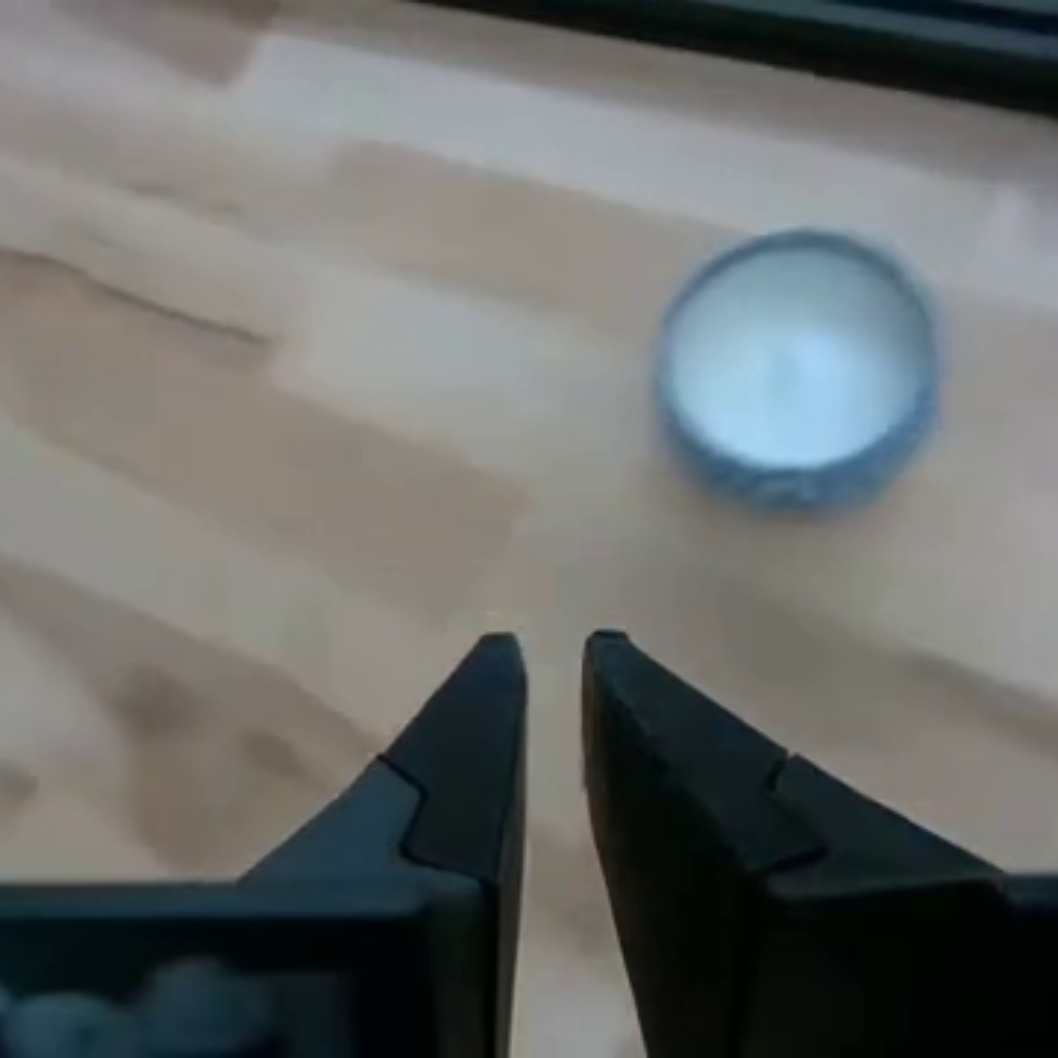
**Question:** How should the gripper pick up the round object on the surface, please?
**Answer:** Please open the fingers wide enough, grasp it gently by its outer sides, and keep it level while lifting.

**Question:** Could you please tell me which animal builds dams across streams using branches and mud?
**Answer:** Beavers build dams across streams using branches and mud.

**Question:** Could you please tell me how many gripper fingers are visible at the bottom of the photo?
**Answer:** There are two gripper fingers visible.

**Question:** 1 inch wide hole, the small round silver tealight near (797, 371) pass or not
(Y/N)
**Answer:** N

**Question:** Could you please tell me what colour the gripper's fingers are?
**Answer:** Black or very dark grey

